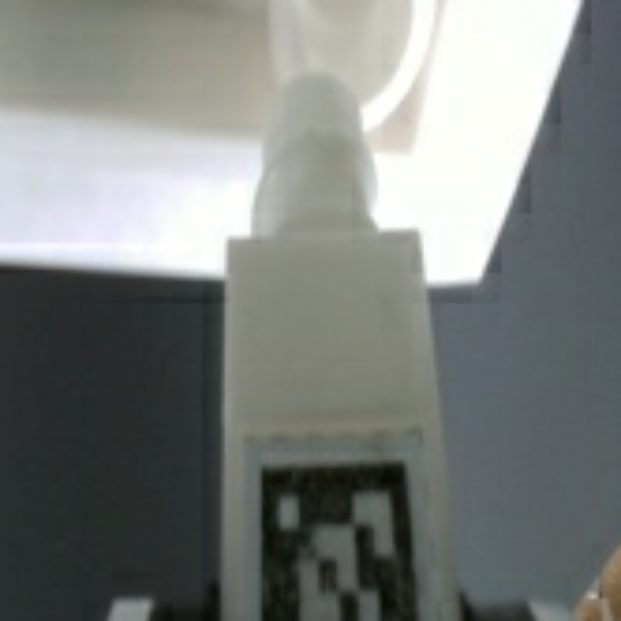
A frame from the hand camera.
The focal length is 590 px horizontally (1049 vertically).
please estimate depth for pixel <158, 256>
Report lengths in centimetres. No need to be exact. Looks like 14 cm.
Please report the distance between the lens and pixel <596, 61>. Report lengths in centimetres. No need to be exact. Approximately 16 cm.
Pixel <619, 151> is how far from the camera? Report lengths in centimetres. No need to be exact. Approximately 18 cm.
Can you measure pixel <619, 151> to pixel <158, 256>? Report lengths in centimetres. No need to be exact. It's about 14 cm.
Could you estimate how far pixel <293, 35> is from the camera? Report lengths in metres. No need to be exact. 0.12 m or so.
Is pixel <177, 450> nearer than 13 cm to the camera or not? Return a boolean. false
